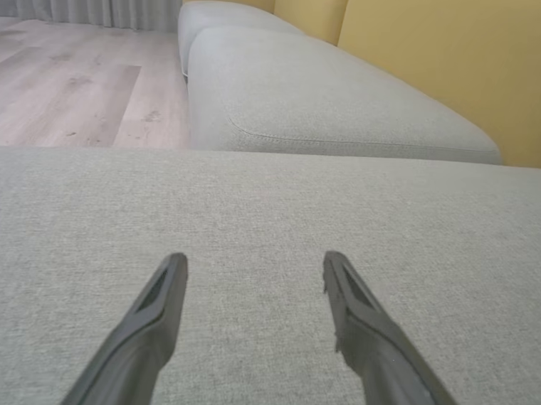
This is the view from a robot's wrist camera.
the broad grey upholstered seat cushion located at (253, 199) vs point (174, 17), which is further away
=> Point (174, 17).
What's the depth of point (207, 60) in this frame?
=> 0.963 m.
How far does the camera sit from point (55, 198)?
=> 0.248 m.
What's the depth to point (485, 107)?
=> 0.786 m.
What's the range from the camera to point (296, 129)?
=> 0.570 m.
